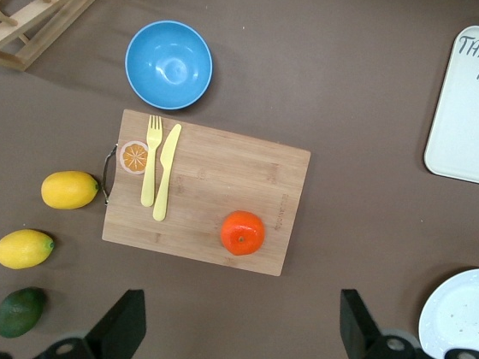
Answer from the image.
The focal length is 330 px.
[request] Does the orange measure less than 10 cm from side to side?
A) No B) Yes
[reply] B
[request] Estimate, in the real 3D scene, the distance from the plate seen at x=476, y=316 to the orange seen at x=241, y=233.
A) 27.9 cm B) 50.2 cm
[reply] B
